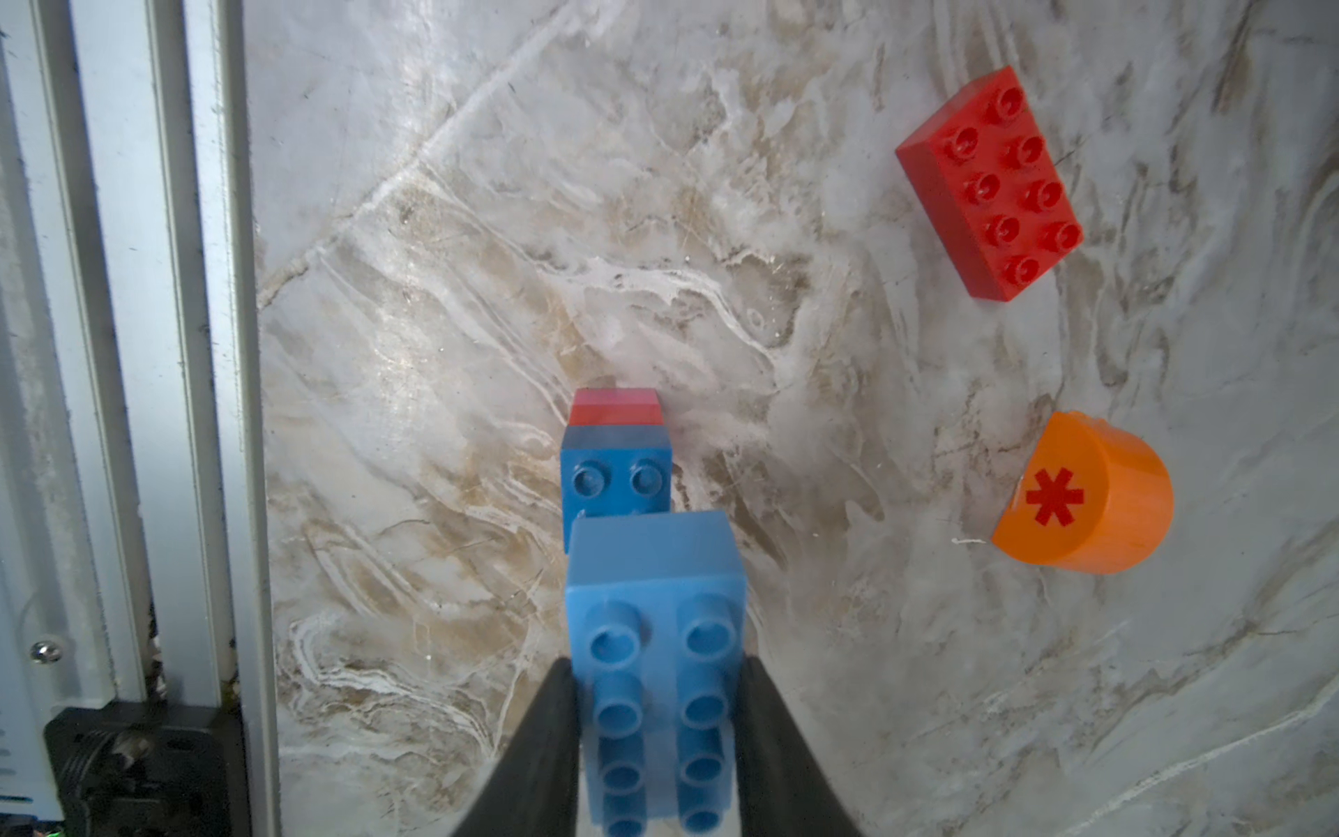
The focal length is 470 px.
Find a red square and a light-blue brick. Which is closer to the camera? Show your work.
Red square: at (973, 158), depth ≈ 15.5 cm
Light-blue brick: at (657, 585), depth ≈ 8.2 cm
Comparison: 8.2 < 15.5
Closer: light-blue brick
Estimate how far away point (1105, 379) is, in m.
0.207
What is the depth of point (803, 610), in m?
0.229
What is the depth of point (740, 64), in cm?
15.6
